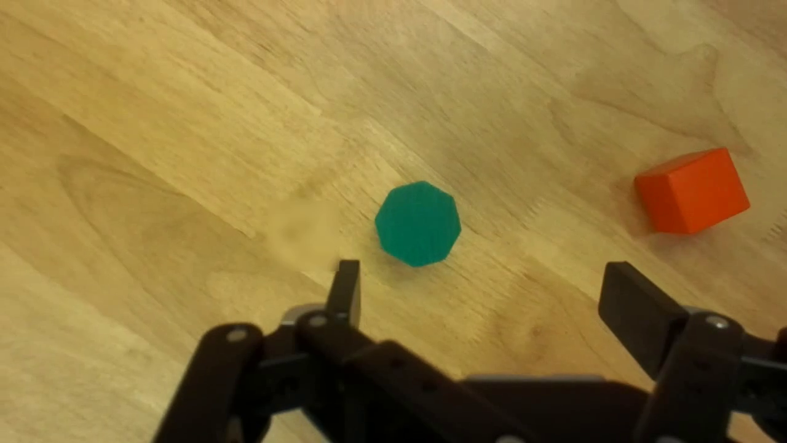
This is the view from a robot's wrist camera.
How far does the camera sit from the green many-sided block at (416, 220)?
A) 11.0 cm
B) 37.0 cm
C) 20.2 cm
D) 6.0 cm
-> C
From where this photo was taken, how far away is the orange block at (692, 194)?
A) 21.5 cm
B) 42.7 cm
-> A
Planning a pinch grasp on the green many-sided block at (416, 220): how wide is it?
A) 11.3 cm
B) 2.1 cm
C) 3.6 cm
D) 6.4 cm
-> C
